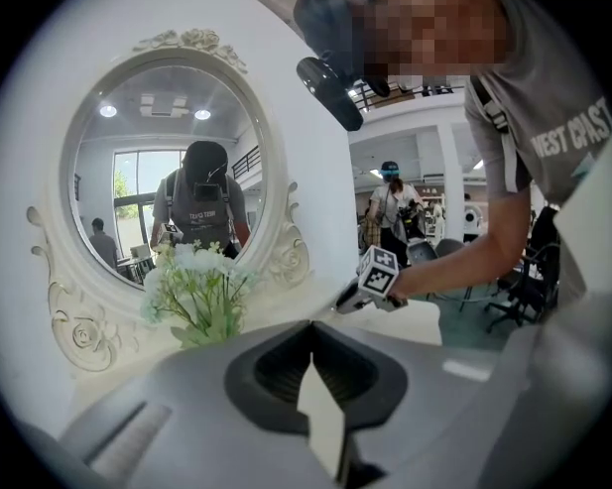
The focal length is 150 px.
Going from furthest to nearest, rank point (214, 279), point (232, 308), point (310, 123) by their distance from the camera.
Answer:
1. point (310, 123)
2. point (232, 308)
3. point (214, 279)

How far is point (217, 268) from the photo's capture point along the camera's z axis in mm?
172

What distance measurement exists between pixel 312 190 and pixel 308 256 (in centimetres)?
24.6

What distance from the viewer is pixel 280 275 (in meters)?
0.418

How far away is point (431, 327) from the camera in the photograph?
311mm

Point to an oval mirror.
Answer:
(176, 191)

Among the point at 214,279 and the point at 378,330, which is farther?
the point at 378,330

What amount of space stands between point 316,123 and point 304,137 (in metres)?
0.161

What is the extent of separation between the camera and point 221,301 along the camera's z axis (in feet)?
0.655

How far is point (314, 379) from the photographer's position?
0.790 feet

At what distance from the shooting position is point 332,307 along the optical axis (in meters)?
0.418

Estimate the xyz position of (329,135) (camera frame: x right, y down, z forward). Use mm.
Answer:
(118, -549, 658)

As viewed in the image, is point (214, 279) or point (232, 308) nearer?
point (214, 279)

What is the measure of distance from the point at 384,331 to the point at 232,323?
36.6 cm

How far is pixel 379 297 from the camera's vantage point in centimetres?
30.6

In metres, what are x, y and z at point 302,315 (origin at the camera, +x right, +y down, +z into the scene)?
(-0.009, 0.168, 0.332)

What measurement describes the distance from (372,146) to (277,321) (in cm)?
304.1

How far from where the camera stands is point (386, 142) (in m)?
2.138
